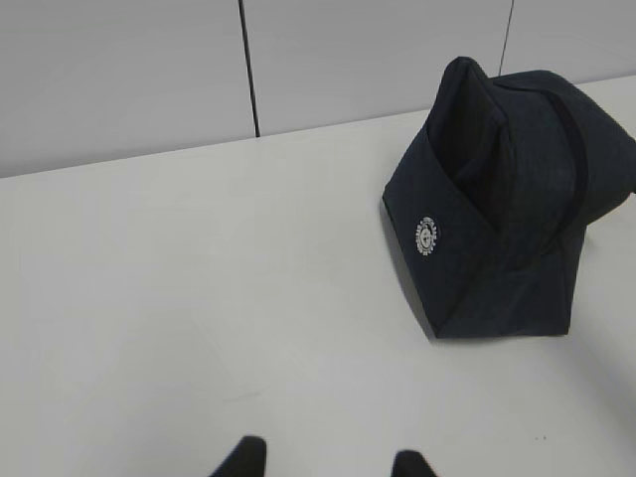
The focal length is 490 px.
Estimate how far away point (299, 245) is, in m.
0.53
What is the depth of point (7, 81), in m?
0.58
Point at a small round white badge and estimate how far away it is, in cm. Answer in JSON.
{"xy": [427, 229], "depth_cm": 44.0}
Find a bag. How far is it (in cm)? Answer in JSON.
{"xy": [518, 161], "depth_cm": 35.0}
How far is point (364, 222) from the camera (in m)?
0.55
